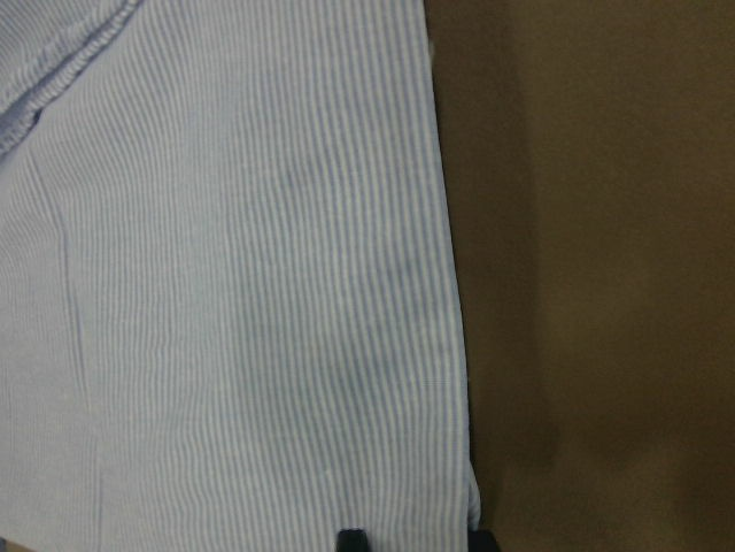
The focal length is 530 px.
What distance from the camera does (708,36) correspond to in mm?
113

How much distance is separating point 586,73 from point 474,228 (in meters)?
0.04

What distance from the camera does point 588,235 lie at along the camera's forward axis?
131 millimetres

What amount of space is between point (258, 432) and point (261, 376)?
0.02 m

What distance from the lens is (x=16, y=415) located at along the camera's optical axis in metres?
0.24

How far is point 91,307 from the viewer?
0.20m

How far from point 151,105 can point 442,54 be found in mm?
99

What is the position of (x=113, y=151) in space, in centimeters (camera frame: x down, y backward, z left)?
(-4.3, -18.6, 9.0)

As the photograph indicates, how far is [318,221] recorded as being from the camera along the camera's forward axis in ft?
0.49

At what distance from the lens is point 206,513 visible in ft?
0.60

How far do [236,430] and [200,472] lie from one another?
0.02 meters

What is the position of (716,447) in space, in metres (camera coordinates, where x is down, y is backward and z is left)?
(0.042, -0.127, -0.083)

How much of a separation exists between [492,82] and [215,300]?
10.6 cm

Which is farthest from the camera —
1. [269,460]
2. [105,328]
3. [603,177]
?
[105,328]

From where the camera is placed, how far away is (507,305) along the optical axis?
0.14 m

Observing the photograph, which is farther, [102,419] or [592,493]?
[102,419]

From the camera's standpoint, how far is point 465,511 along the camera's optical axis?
149 mm

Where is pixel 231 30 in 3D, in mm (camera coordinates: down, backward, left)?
(-72, -157, 41)

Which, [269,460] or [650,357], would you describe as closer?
[650,357]

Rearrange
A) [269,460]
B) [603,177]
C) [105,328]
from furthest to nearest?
[105,328] > [269,460] > [603,177]

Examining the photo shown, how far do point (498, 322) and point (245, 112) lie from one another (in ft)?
0.31

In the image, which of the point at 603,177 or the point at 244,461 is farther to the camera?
the point at 244,461

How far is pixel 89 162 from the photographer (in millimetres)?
192
